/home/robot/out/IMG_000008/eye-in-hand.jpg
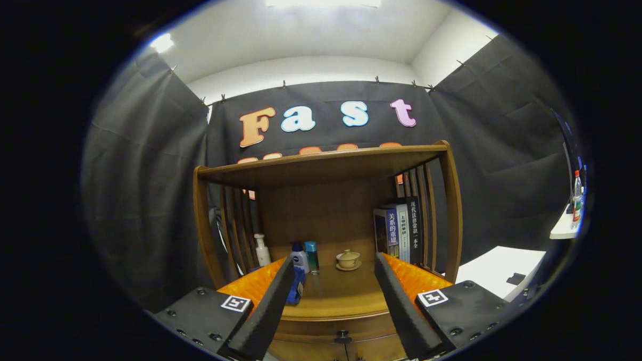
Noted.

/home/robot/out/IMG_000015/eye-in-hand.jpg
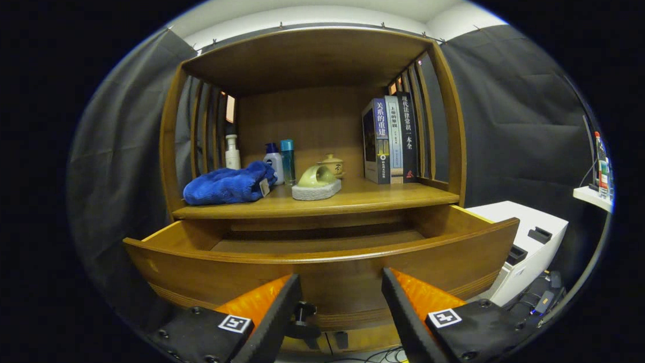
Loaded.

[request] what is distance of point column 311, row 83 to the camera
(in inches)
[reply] approximately 22.1 inches
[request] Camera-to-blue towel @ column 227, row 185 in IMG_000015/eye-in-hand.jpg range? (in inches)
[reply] approximately 12.7 inches
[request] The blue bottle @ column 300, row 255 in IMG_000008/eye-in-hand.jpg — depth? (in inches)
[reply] approximately 21.7 inches
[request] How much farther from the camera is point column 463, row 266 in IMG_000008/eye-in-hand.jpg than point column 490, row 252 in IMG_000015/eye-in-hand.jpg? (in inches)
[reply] 14.9 inches
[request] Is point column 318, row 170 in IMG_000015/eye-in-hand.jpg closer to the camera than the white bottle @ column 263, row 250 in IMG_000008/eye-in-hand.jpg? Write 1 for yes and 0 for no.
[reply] 1
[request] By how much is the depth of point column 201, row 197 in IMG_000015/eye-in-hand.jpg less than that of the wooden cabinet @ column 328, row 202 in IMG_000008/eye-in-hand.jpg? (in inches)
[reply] 13.5 inches
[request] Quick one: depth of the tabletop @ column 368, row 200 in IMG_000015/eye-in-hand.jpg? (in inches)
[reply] approximately 12.0 inches
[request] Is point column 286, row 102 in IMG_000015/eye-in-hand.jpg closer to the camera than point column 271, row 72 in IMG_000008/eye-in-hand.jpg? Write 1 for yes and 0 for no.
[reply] 1
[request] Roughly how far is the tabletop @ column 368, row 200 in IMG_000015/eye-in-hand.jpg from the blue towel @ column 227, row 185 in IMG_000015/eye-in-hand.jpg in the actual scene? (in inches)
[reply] approximately 10.1 inches
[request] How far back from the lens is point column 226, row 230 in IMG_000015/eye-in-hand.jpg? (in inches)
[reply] approximately 18.6 inches
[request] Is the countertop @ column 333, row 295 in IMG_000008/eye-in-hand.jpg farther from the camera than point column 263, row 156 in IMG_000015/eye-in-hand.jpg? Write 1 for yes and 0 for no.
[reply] 0
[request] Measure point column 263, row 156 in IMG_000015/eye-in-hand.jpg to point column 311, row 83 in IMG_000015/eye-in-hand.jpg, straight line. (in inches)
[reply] approximately 13.2 inches
